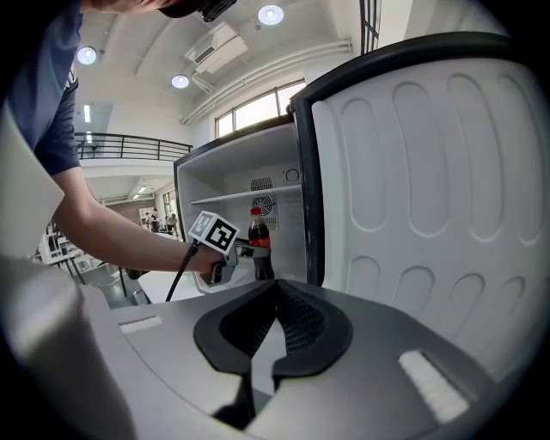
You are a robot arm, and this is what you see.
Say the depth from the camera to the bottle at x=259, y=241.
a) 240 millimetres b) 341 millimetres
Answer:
b
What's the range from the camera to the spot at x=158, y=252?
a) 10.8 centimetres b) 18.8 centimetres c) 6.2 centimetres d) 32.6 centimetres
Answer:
b
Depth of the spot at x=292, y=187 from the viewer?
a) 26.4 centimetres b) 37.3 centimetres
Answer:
a
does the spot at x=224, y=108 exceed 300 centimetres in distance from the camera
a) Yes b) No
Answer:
a
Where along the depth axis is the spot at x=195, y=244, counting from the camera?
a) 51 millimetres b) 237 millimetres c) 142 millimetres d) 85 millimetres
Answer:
b
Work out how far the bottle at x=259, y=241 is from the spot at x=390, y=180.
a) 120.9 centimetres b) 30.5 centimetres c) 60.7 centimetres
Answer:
b
